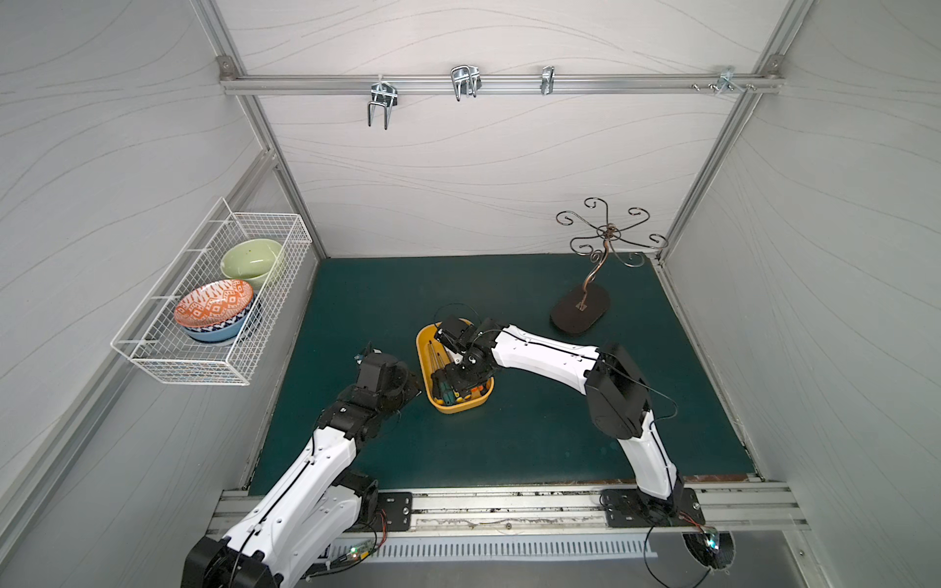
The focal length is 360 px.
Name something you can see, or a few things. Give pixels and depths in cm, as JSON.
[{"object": "orange patterned bowl", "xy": [210, 304], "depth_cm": 64.5}, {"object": "blue bowl", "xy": [222, 331], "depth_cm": 58.3}, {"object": "aluminium base rail", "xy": [457, 515], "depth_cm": 75.8}, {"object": "brown metal jewelry stand", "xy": [583, 308], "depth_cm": 107.2}, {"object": "white vent grille", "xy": [530, 547], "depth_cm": 71.5}, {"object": "aluminium cross rail", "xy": [230, 84], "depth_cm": 78.2}]
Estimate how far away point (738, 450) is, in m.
0.847
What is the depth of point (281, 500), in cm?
45.8
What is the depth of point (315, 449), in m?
0.523
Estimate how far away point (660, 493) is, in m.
0.628
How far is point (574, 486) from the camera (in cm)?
79.2
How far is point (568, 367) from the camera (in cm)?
55.4
